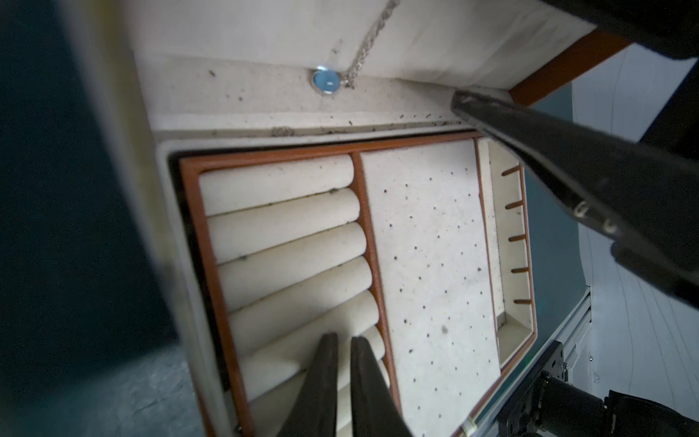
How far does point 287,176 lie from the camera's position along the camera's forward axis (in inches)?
3.33

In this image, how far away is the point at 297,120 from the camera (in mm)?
88

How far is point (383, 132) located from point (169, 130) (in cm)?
7.9

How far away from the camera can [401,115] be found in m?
0.12

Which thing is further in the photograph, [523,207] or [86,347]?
[523,207]

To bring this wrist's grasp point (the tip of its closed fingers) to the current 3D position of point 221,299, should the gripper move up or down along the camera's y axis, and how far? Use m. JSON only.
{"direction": "up", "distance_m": 0.026}

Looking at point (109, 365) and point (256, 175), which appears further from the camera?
point (109, 365)

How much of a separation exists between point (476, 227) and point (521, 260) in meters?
0.07

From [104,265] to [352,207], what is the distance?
0.10 meters

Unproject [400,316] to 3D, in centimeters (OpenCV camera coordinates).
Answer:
(2.5, 4.5, 11.3)

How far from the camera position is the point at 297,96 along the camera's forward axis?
0.289ft

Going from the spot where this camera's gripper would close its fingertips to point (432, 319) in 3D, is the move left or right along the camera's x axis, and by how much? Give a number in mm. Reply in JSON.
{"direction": "right", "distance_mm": 45}

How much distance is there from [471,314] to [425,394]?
51 mm

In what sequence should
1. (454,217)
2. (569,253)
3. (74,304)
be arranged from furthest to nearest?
(569,253), (454,217), (74,304)

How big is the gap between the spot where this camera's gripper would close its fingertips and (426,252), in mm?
59

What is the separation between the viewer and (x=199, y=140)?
0.07 meters

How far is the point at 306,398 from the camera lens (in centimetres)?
6.5

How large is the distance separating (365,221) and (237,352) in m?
0.06

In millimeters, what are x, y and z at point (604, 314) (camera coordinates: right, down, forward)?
(533, 199, 502)

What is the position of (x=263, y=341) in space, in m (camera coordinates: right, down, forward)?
(-0.027, 0.040, 0.080)

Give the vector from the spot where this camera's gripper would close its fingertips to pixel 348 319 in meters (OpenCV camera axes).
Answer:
(0.001, -0.010, 0.002)

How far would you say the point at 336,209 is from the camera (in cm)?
9.5

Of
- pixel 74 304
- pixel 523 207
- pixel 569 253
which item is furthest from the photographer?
pixel 569 253

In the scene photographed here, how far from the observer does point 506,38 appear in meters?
0.11

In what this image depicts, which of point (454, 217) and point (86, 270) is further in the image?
point (454, 217)

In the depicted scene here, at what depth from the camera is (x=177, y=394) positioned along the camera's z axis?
0.12m

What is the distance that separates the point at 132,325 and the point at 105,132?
0.08 meters
